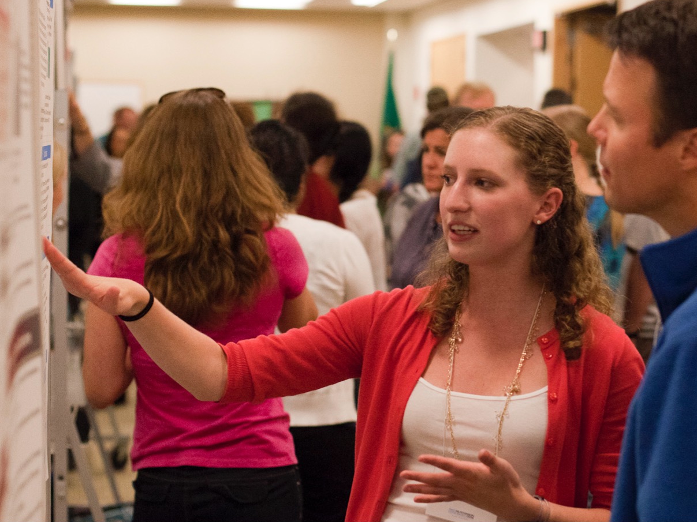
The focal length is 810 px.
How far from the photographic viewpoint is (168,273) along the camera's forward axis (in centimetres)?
175

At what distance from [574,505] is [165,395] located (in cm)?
90

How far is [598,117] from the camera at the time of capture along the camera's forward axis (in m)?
1.04

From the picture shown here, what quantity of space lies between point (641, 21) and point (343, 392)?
157cm

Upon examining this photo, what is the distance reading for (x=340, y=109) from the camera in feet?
38.1

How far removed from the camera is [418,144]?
5.67 meters

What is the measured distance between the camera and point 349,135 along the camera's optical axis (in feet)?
10.9

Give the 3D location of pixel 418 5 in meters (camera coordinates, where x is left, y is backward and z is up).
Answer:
(-0.97, -11.07, 3.51)

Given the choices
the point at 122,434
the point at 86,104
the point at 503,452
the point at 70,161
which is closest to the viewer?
the point at 503,452

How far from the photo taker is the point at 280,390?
1.51 m

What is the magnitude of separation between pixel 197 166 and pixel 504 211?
72 centimetres

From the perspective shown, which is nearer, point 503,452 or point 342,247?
point 503,452

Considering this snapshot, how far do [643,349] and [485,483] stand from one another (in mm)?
1969

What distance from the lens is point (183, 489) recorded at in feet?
5.82

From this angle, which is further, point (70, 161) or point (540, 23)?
point (540, 23)

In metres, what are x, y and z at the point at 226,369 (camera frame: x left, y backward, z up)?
(0.22, -1.48, -0.20)

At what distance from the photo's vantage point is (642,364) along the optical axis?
1384 mm

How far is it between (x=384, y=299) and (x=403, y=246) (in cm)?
120

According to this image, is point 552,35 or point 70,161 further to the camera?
point 552,35

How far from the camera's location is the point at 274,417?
188 cm

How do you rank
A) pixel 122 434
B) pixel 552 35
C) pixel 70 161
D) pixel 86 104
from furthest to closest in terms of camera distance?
pixel 86 104
pixel 552 35
pixel 122 434
pixel 70 161

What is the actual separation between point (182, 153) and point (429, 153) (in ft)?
4.17

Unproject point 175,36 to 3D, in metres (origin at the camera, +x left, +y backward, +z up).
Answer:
(2.43, -11.34, 3.17)
